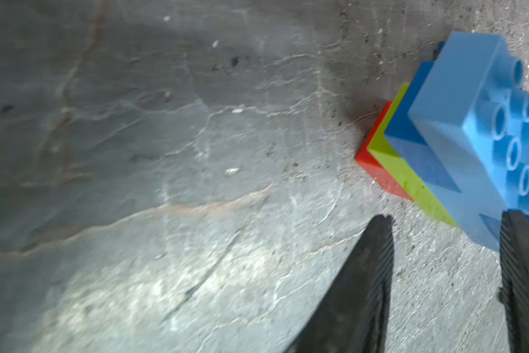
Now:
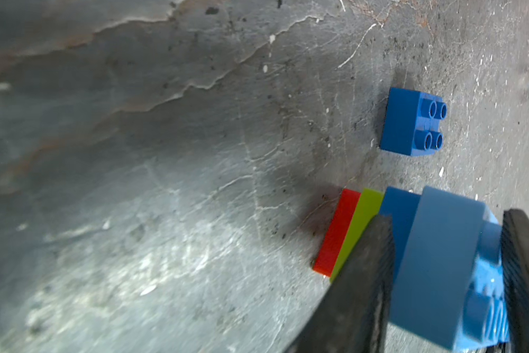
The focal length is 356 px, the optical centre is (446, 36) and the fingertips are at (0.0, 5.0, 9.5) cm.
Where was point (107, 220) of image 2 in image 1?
[215, 40]
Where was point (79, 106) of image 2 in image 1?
out of view
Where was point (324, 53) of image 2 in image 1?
out of view
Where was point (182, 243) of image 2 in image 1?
[263, 86]
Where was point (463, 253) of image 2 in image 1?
[476, 73]
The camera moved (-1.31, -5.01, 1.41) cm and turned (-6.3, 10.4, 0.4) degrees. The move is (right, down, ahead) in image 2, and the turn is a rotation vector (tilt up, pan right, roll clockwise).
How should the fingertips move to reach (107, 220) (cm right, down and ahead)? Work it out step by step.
Match in image 1: (215, 40)
Lens distortion: small
Corrected for the turn = (215, 40) rotated by (6.3, -10.4, -0.4) degrees = (108, 0)
Disparity in y = 0 - 220 = -220 px
Pixels from centre = 0 - 36 = -36 px
Depth = (focal length * move down - pixels from centre * move ahead) / disparity = (356 * (-5.01) - (-36) * 1.41) / (-220) = (-1783.56 - (-50.76)) / (-220) = -1732.8 / (-220) = 7.9 cm
Right of the camera: about -7.5 cm
Down from the camera: about 3.8 cm
Offset = (right, down, depth) - fingertips = (-7.5, 3.8, 7.9) - (0.0, 5.0, 9.5) = (-7.5, -1.2, -1.6) cm
If I closed now, would that point be between the fingertips? no
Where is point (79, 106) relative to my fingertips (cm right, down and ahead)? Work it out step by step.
Match in image 1: out of view, so can't triangulate
Depth: about 7.7 cm
Right of the camera = (x - centre x) * depth / focal length = (79 - 446) * 7.7 / 356 = -7.9 cm
Down from the camera = (y - centre y) * depth / focal length = (106 - 36) * 7.7 / 356 = 1.5 cm
Offset = (right, down, depth) - fingertips = (-7.9, 1.5, 7.7) - (0.0, 5.0, 9.5) = (-7.9, -3.5, -1.8) cm
If I closed now, would that point be between the fingertips? no
